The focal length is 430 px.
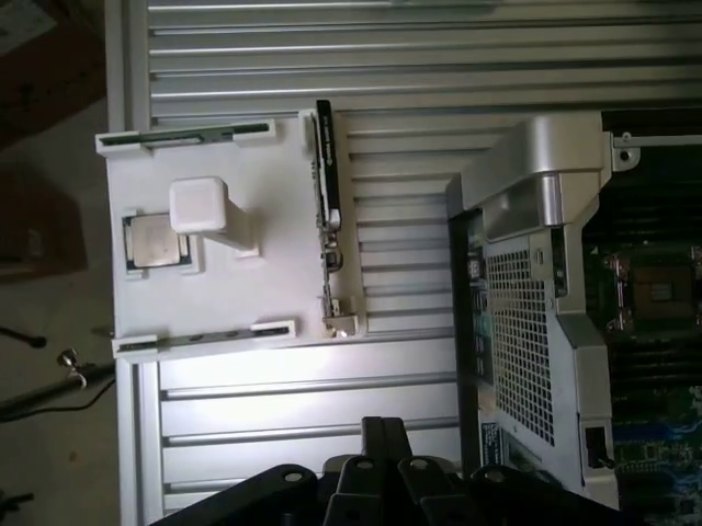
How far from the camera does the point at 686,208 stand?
371 millimetres

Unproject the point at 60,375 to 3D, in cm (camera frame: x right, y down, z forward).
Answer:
(-80.3, 29.8, 118.6)

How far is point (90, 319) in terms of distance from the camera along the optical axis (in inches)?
46.95

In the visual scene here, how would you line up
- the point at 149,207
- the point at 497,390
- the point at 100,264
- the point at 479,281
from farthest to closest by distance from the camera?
the point at 100,264 → the point at 149,207 → the point at 479,281 → the point at 497,390

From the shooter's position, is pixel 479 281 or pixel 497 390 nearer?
pixel 497 390

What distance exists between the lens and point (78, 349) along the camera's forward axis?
1.19m

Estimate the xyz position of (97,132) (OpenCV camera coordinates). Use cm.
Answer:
(-72.1, -38.8, 121.7)

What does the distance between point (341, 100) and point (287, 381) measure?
25.2 centimetres

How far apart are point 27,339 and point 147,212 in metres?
1.12

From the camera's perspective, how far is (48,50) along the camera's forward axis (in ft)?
3.27

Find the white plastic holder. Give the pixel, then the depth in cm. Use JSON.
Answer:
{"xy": [221, 297], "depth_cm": 36.2}

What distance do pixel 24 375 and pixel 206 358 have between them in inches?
45.35

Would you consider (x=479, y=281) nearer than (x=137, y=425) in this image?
Yes

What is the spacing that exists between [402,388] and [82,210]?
3.884ft

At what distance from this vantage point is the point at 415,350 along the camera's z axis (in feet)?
1.23

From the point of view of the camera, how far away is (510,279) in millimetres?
281

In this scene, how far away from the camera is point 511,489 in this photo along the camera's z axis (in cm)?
9.5

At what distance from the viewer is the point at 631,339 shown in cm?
36.6
